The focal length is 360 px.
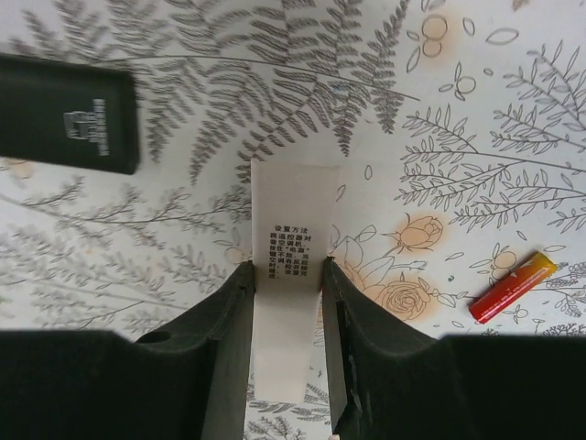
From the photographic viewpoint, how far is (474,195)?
0.510 feet

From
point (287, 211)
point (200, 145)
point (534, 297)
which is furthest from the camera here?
point (534, 297)

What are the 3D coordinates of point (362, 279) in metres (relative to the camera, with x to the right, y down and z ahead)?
(0.034, 0.027, 0.178)

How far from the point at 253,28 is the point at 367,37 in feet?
0.136

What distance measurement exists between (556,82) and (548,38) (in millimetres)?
17

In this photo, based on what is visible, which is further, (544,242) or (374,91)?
(544,242)

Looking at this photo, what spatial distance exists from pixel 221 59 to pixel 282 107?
0.094ft

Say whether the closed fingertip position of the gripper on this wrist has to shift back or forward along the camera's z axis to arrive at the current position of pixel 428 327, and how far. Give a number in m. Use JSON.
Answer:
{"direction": "forward", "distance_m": 0.042}

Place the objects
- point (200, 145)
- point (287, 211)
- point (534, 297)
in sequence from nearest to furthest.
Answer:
point (287, 211)
point (200, 145)
point (534, 297)

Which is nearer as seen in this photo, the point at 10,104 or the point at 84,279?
the point at 10,104

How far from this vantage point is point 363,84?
136 millimetres

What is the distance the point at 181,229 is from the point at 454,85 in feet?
0.428

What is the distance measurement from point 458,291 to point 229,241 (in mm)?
116

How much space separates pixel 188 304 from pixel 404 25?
161mm

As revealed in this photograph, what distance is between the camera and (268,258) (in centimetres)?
13.5

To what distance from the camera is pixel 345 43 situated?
0.130m

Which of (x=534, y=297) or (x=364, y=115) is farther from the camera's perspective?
(x=534, y=297)

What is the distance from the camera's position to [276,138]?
0.147m

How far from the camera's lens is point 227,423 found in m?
0.077

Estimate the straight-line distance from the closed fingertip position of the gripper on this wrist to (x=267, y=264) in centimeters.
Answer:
1.5

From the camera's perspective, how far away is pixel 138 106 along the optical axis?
14.2 centimetres

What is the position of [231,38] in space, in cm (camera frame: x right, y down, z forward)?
(-2.3, -6.8, 13.1)

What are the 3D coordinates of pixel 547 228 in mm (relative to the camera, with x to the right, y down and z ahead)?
(115, 2, 161)

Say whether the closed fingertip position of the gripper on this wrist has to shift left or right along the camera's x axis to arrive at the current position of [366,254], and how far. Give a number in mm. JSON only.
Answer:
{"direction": "right", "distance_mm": 36}

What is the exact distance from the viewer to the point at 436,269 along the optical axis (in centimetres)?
17.4

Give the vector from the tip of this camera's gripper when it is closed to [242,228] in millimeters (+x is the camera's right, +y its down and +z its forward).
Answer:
(-22, -17, 18)

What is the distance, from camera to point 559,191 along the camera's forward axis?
0.153 meters
